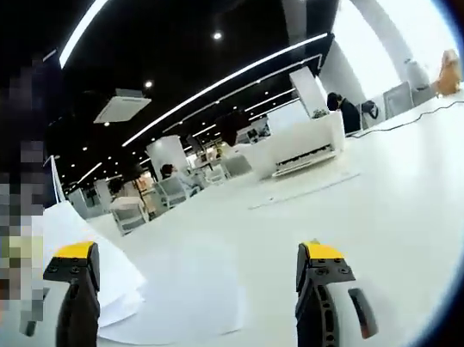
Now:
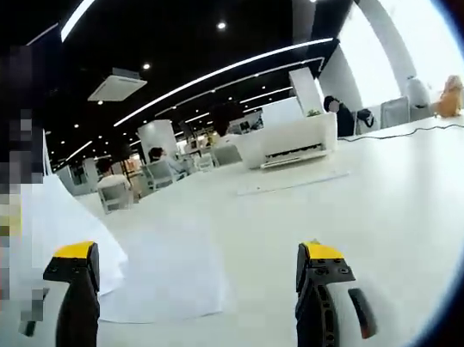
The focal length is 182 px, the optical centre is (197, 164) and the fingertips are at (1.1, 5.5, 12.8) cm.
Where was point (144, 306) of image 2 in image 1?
[165, 327]
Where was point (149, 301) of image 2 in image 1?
[169, 323]
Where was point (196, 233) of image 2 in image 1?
[213, 250]
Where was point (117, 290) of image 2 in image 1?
[137, 314]
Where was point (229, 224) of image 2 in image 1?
[245, 239]
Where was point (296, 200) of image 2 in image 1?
[310, 207]
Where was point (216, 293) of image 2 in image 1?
[234, 311]
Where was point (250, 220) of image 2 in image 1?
[265, 233]
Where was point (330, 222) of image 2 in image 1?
[344, 227]
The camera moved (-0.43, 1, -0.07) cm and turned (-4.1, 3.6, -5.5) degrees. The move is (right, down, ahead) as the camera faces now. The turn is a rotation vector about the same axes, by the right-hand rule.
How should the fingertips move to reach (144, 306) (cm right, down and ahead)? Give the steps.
Same point in image 1: (165, 327)
Lens distortion: too large to triangulate
Depth ≈ 13.2 cm
Right of the camera ≈ -5.1 cm
Down from the camera ≈ 13.9 cm
From the fingertips = (right, down, depth) - fingertips = (-5.1, 13.9, 13.2) - (1.1, 5.5, 12.8) = (-6.2, 8.4, 0.4) cm
Would the fingertips close on that exact spot? no
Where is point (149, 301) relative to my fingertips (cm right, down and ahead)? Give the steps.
Same point in image 1: (169, 323)
Lens distortion: too large to triangulate
Depth ≈ 13.8 cm
Right of the camera ≈ -4.7 cm
Down from the camera ≈ 13.7 cm
From the fingertips = (right, down, depth) - fingertips = (-4.7, 13.7, 13.8) - (1.1, 5.5, 12.8) = (-5.8, 8.2, 1.0) cm
Would the fingertips close on that exact spot? no
